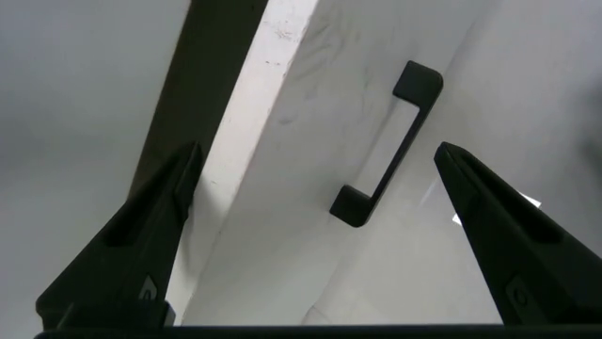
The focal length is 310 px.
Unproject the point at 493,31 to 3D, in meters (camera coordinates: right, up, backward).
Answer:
(0.320, 0.236, -0.512)

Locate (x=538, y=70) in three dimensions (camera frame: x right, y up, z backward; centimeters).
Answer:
(37.4, 16.3, -48.6)

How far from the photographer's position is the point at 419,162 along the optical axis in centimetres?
57.1

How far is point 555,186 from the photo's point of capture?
1.579 feet

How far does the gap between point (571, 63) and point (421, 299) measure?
456mm

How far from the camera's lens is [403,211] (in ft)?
1.921

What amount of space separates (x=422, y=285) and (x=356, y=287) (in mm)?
128

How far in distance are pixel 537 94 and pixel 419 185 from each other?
0.229 meters

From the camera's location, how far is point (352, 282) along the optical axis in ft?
2.087

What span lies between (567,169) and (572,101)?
103 mm

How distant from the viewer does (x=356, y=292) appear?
2.078ft

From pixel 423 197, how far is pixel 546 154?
0.196 metres

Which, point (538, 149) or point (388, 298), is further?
point (388, 298)

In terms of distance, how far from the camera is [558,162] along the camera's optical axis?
478mm

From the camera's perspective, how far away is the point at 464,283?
0.544m

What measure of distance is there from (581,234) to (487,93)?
10.18 inches

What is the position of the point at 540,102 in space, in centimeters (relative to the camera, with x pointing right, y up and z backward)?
(37.8, 11.3, -48.6)

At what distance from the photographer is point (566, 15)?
1.540ft

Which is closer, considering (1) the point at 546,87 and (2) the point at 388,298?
(1) the point at 546,87

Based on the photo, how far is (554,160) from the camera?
0.480 metres

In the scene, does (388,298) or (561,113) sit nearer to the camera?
(561,113)
